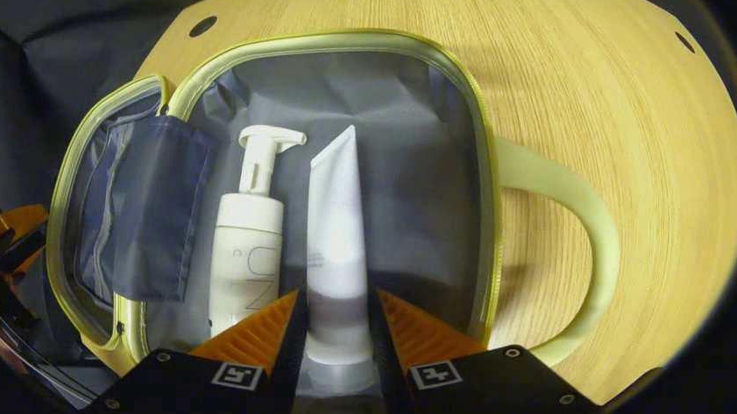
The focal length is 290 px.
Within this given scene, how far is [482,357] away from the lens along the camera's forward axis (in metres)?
0.08

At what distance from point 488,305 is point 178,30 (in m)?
0.56

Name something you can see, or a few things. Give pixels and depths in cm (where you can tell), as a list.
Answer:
- suitcase lid (138, 219): 15.3 cm
- white squeeze tube (335, 228)
- white pump bottle (250, 236): 15.9 cm
- open suitcase (330, 45): 15.7 cm

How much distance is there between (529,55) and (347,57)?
176 millimetres

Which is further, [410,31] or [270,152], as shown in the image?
[410,31]

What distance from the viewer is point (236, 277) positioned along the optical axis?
152 millimetres

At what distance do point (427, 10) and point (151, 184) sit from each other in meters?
0.32

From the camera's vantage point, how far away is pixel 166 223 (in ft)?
0.57

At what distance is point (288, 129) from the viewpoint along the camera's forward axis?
0.20 metres

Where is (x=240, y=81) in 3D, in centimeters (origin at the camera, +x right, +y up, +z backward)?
(-10.3, 11.5, -19.0)

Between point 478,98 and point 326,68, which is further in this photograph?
point 326,68

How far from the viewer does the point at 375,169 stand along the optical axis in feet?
0.64

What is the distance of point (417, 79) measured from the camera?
0.17 metres

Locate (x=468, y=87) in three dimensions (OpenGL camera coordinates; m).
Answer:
(0.057, 0.071, -0.134)

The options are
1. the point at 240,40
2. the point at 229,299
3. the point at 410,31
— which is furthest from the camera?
the point at 240,40

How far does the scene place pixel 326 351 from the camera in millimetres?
131

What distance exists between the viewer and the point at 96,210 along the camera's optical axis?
20.6 cm

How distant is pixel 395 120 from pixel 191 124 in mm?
161
